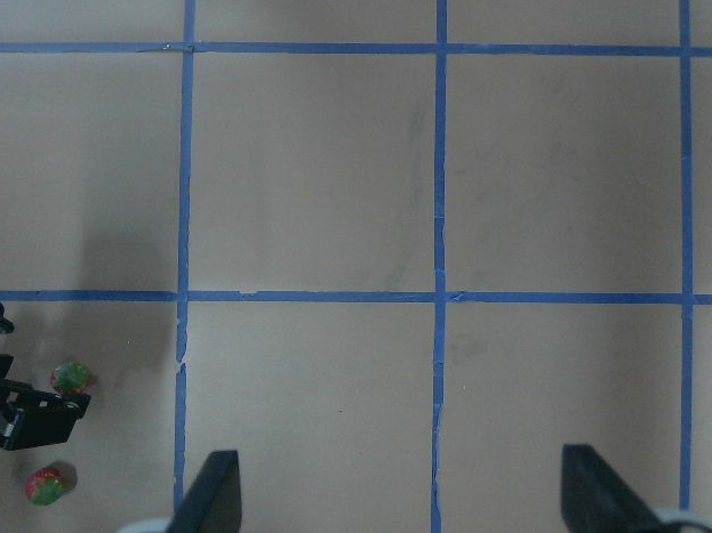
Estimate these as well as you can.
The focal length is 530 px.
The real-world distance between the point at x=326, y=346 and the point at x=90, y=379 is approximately 22.3 cm.
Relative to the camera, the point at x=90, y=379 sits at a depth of 49.7 cm.
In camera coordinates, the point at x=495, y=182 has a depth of 50.6 cm.
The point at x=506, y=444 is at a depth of 49.8 cm.
